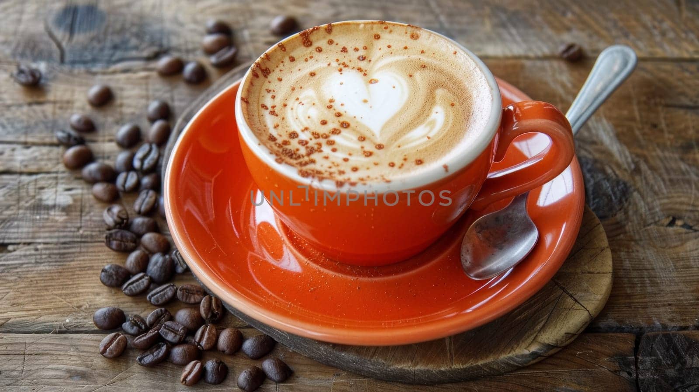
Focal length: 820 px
As the crow flies, the metal spoon at (513, 219) to the cup handle at (534, 163) is 2.9 cm.
The actual distance between the round wooden trivet at (475, 344) and the white cup rim at (400, 182) is close to 7.5 cm.
A string stretched from the orange saucer at (332, 286) to the spot at (138, 231) would measure 10.1 cm.
The round wooden trivet is at a depth of 30.6 cm.
